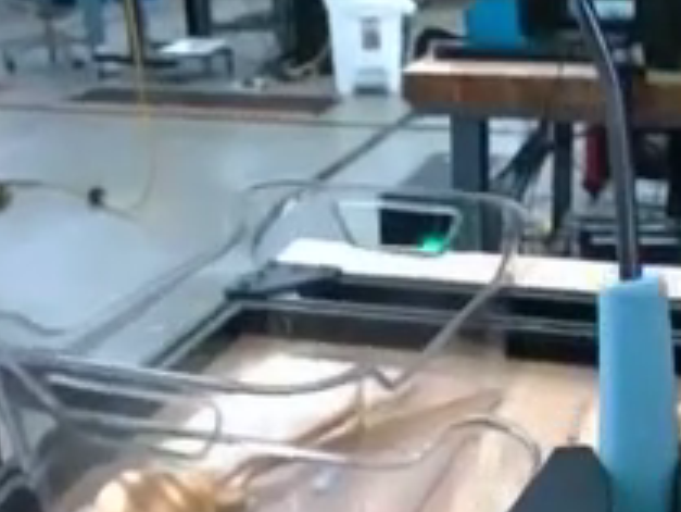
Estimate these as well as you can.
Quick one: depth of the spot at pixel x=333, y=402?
0.49 m
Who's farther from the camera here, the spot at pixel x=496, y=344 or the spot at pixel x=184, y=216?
the spot at pixel x=184, y=216
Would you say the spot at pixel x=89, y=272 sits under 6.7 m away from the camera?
yes
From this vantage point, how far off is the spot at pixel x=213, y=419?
0.47 m
